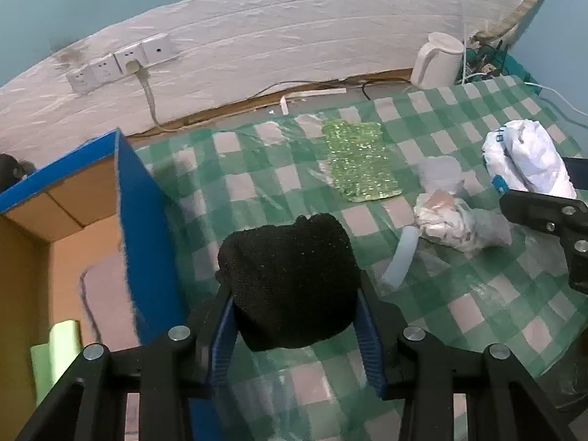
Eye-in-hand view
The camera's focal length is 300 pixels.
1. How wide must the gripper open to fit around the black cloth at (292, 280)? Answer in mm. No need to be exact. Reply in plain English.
The width of the black cloth at (292, 280) is 46 millimeters.
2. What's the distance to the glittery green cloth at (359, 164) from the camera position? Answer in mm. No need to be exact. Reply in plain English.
From the lens, the glittery green cloth at (359, 164) is about 331 millimeters away.
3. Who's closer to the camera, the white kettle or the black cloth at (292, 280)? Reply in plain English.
Of the white kettle and the black cloth at (292, 280), nearest the camera position is the black cloth.
